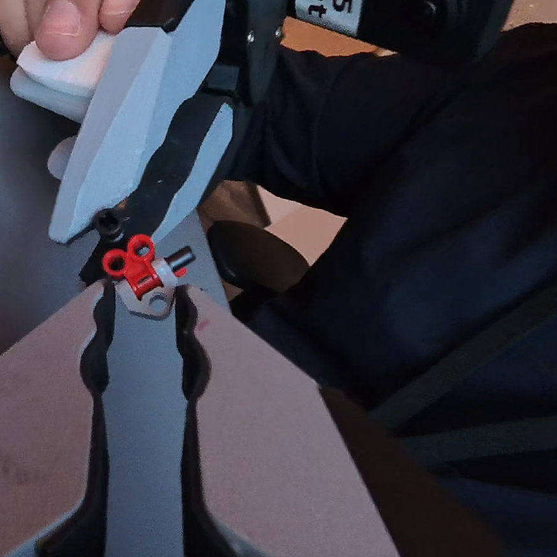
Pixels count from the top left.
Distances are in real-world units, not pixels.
how far away is pixel (457,295) from pixel (146,473)
Round it. About 0.22 m, straight-line.
What distance is pixel (163,413) from the camera at? Round it. Estimated at 0.22 m.
Depth to pixel (457,295), please. Round it. About 0.34 m from the camera.
how far away is pixel (546,430) from pixel (277,468)
Round it. The distance is about 0.25 m.
Please tell me the depth of pixel (503,515) as seen from the camera. Round it. 0.29 m, roughly.
Which of the two, pixel (546,430) or pixel (277,468), is further from the camera? Probably pixel (546,430).
